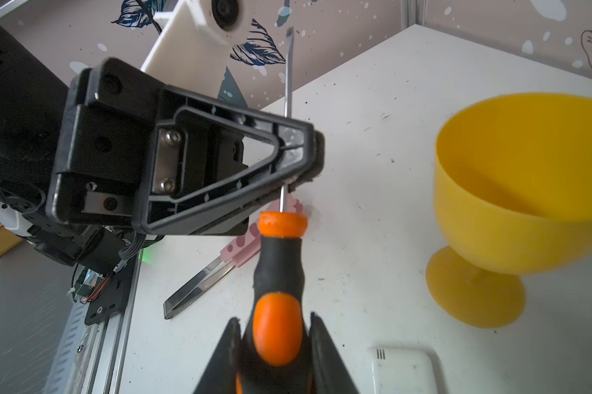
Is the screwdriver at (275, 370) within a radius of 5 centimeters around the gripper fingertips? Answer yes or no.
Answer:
yes
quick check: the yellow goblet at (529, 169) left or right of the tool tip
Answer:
The yellow goblet at (529, 169)? right.
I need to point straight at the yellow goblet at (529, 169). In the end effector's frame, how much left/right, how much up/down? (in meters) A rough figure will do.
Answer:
Shift 0.17 meters to the right and 0.03 meters up.
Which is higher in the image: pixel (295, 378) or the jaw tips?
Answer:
The jaw tips are higher in the image.
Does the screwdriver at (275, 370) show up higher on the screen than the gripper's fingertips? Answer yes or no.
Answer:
No.
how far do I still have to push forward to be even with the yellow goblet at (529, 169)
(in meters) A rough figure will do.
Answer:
Around 0.08 meters to go.
